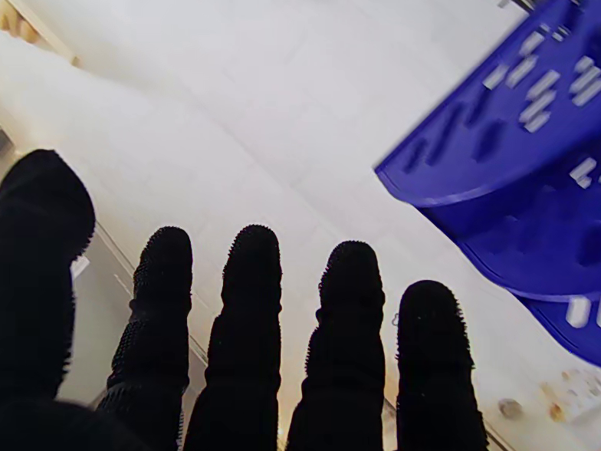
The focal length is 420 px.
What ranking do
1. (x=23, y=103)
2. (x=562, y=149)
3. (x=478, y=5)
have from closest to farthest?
(x=562, y=149)
(x=478, y=5)
(x=23, y=103)

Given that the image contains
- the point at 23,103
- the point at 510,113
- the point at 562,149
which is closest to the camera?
the point at 562,149

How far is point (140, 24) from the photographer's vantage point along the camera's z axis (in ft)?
1.97

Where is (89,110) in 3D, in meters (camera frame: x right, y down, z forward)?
(-0.344, -0.187, 0.644)

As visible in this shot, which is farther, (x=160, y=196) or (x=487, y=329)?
(x=160, y=196)

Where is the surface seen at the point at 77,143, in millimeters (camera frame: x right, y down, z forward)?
(-372, -138, 657)

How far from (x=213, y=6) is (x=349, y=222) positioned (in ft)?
1.14

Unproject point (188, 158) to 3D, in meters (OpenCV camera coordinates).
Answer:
(-0.166, -0.099, 0.604)

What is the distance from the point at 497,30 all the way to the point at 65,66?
61.9 cm

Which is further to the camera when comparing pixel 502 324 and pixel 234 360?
pixel 502 324

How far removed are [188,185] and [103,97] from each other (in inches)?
8.17

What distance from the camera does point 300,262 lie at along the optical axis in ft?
1.91

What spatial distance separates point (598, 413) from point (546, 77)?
49.5 cm

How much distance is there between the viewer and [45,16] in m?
0.65

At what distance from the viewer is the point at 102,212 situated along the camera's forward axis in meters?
0.66

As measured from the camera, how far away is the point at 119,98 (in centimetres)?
62.4

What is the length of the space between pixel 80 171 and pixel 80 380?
1.228 feet

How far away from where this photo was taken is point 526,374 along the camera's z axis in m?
0.54

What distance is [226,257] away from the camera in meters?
0.61

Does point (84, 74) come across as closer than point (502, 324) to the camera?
No

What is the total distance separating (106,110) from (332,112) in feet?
1.18

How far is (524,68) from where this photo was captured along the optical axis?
0.705 ft

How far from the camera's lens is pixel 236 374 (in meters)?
0.10
